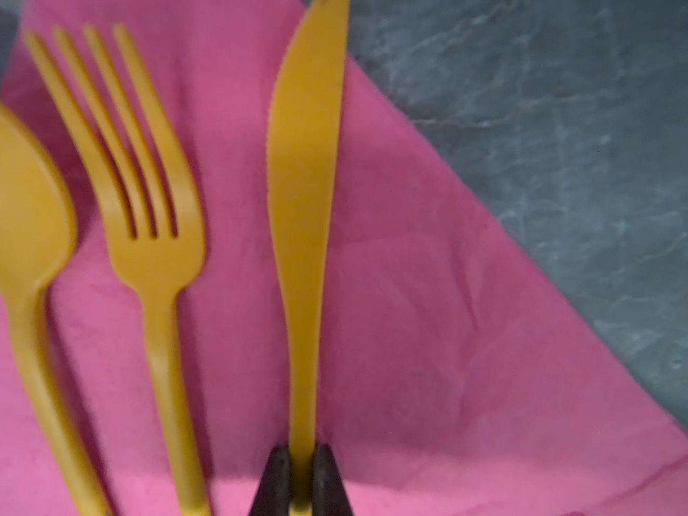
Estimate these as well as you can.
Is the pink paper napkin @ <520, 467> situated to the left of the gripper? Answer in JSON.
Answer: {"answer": false}
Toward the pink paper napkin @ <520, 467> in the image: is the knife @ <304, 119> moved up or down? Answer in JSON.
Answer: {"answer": "down"}
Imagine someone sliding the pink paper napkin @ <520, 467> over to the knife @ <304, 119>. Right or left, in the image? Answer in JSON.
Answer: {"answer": "left"}
